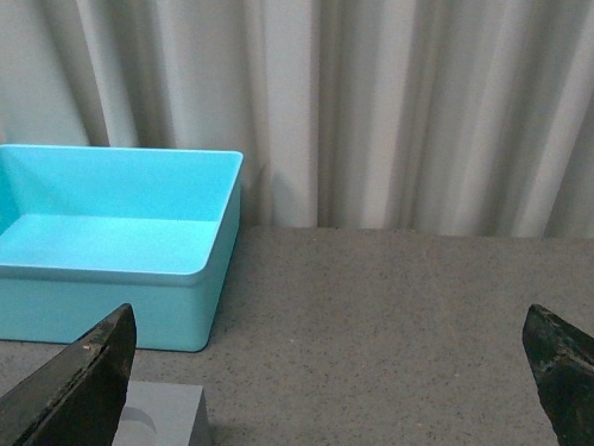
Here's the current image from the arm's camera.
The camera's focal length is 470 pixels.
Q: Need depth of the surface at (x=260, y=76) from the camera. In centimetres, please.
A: 55.9cm
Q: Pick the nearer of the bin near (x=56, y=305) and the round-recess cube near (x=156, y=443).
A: the round-recess cube
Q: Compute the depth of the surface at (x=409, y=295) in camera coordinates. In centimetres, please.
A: 51.2cm
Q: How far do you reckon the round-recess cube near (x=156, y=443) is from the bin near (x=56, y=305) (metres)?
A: 0.185m
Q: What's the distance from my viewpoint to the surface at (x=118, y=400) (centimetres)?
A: 9.0cm
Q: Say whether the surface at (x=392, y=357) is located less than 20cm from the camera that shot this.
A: no
